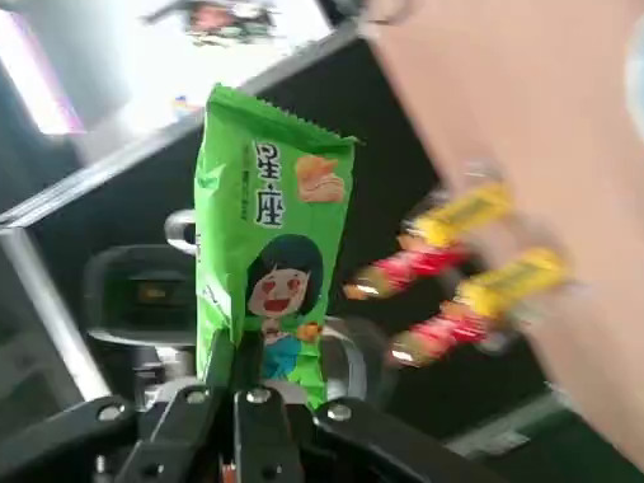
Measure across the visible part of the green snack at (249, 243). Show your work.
Real span ~ 4.2 cm
Opposite edges: (197, 237), (336, 254)
Span in pixels = sqrt((336 - 197)**2 + (254 - 237)**2) = 140 px
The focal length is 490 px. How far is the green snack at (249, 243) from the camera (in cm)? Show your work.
Distance from the camera = focal length * real span / span in pixels = 490 * 4.2 / 140 = 14.7 cm
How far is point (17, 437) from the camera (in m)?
0.092
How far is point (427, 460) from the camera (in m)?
0.087
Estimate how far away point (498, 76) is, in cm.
69.3
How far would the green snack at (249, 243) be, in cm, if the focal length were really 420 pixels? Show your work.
Distance from the camera = focal length * real span / span in pixels = 420 * 4.2 / 140 = 12.6 cm
